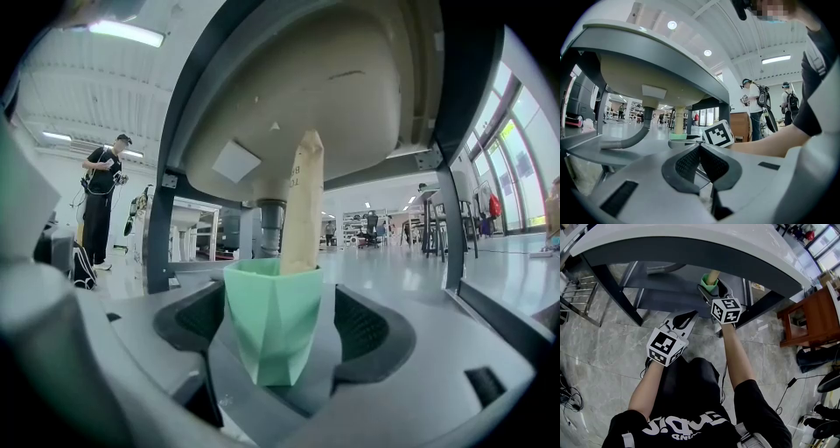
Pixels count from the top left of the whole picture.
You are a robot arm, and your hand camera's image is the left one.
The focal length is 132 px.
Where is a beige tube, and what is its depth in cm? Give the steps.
Location: (303, 202)
Edges: (287, 201), (321, 204)
Span in the image = √((321 − 287)² + (204 − 201)²) = 34 px
Actual span ≈ 2.6 cm
Distance from the camera = focal length × actual span / span in the image = 132 × 2.6 / 34 = 10.1 cm
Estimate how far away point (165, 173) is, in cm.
32.5
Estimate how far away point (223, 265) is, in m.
0.464
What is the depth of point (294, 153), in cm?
16.1
